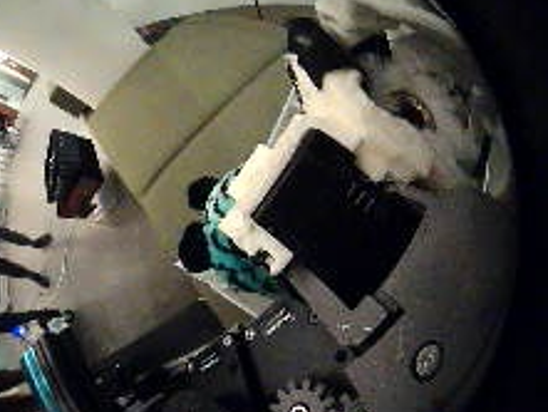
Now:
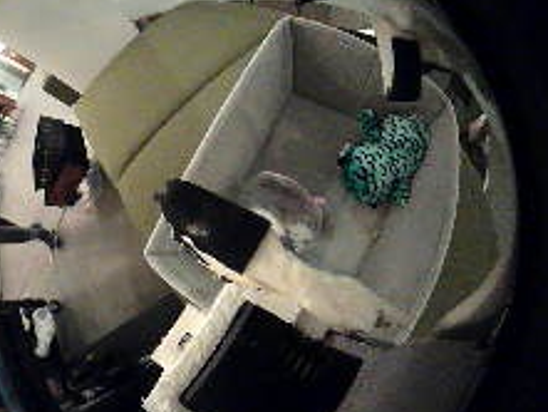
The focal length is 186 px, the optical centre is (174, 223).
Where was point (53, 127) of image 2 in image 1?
[66, 140]
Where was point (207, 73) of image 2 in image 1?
[225, 90]
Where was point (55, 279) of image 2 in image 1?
[70, 290]
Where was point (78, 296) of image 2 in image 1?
[95, 306]
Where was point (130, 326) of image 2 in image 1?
[157, 334]
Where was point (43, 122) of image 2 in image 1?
[56, 135]
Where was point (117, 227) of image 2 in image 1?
[135, 239]
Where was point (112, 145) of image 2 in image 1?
[134, 159]
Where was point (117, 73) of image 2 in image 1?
[132, 87]
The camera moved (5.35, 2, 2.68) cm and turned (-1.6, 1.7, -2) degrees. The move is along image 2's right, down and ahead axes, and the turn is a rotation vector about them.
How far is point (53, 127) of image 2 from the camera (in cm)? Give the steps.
Same point in image 1: (66, 140)
Lens distortion: too large to triangulate
Estimated depth ≈ 82.6 cm
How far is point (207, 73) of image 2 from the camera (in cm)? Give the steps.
Same point in image 1: (225, 90)
Lens distortion: too large to triangulate
Estimated depth ≈ 38.2 cm
